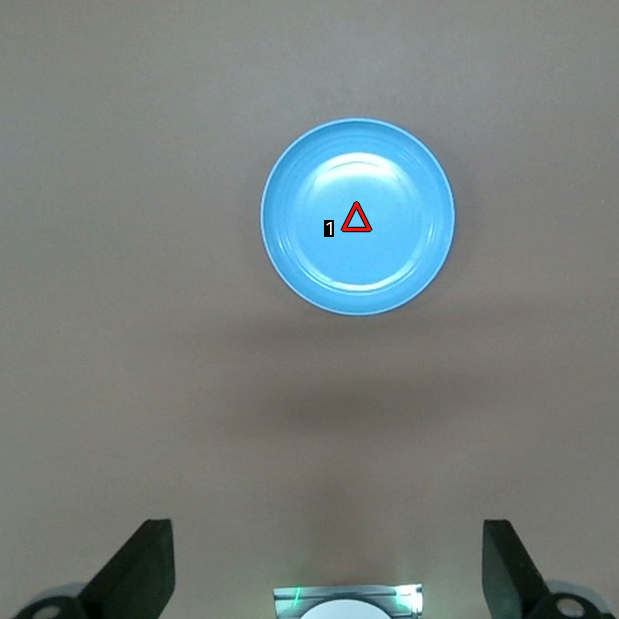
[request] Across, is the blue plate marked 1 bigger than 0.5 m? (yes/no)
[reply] No.
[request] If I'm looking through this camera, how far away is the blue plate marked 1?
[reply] Around 0.551 m.
